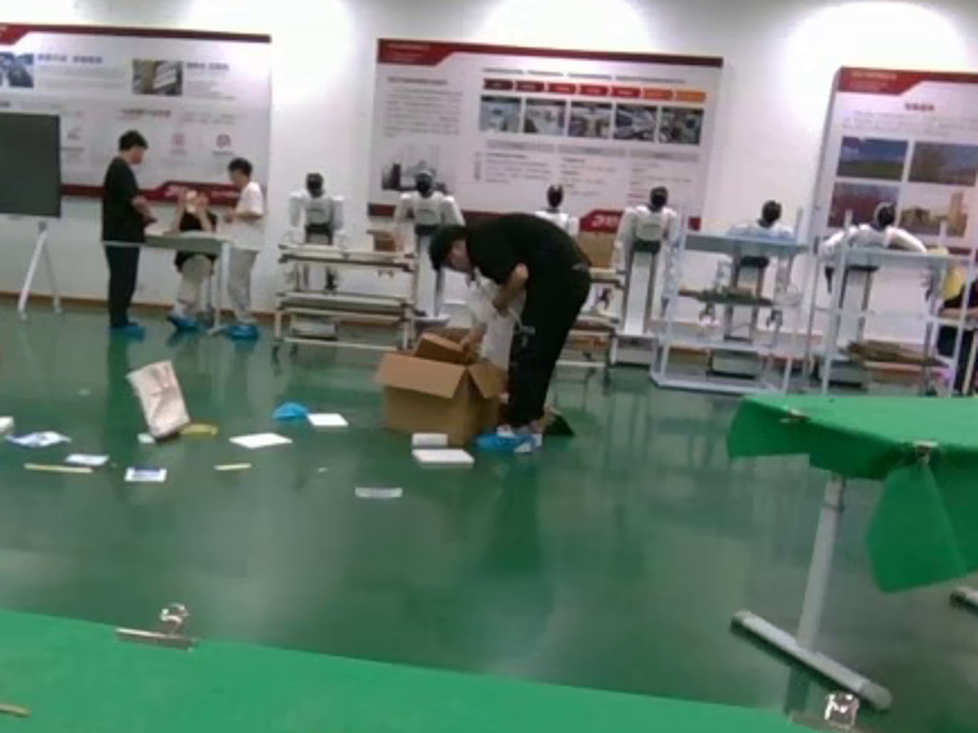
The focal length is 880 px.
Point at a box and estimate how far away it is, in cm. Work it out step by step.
Pixel: (448, 399)
Endpoints: (377, 374), (497, 404)
Size in the image = √((497 − 377)² + (404 − 374)²) = 124 px
True size ≈ 62.9 cm
Depth = focal length × true size / size in the image = 880 × 62.9 / 124 = 446.4 cm
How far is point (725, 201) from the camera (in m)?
6.383
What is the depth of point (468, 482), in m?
3.850
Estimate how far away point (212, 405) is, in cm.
473.7
